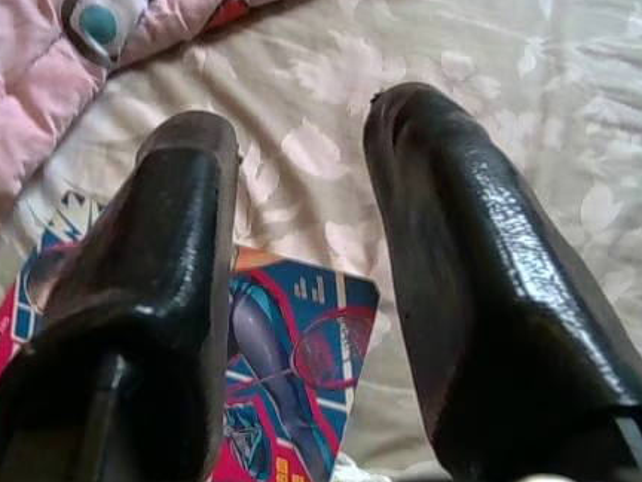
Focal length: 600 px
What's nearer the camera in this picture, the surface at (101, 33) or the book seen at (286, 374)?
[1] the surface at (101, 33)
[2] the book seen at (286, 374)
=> 2
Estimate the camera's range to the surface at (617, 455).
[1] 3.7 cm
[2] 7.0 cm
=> 2
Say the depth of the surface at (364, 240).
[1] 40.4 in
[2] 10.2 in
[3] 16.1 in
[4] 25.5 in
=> 3
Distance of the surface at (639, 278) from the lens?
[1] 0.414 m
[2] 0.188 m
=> 1
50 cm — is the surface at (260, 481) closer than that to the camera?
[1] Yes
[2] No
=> 1
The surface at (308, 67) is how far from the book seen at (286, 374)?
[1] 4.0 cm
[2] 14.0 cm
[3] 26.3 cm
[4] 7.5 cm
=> 3
